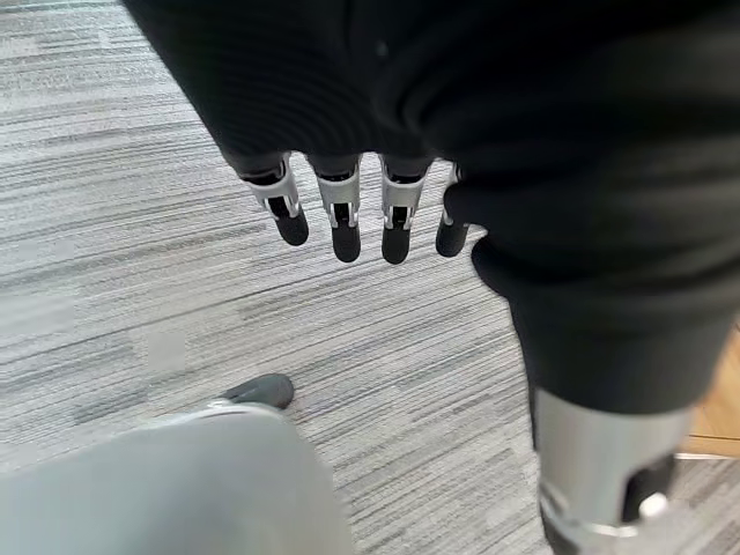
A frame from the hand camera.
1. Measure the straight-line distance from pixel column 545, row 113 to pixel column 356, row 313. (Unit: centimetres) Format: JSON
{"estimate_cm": 52.7}
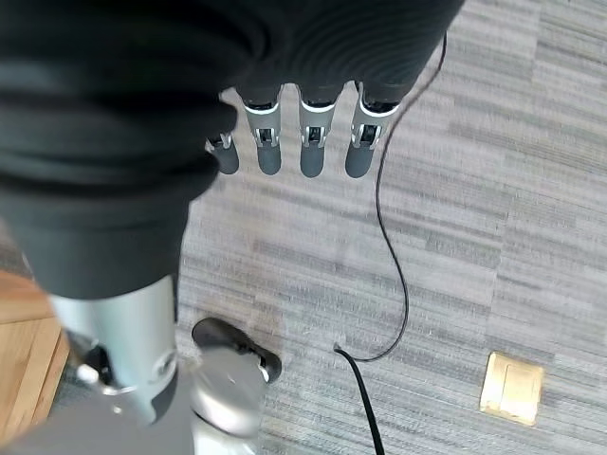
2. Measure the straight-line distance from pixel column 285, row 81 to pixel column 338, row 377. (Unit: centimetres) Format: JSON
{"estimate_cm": 57.5}
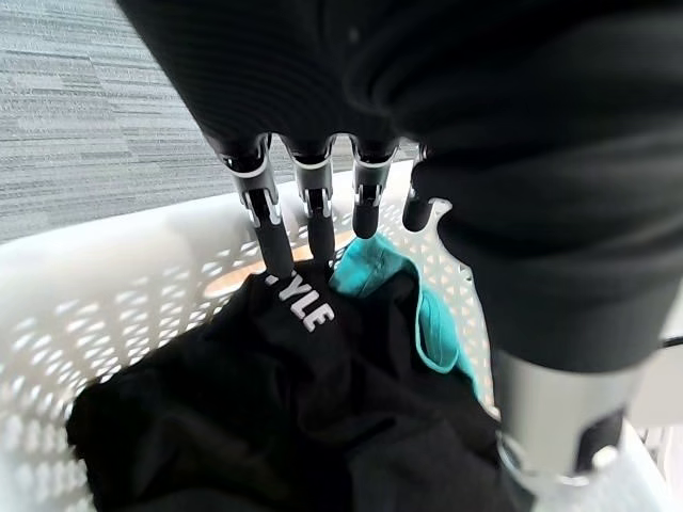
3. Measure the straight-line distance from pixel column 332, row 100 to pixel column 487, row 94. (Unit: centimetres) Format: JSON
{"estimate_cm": 3.7}
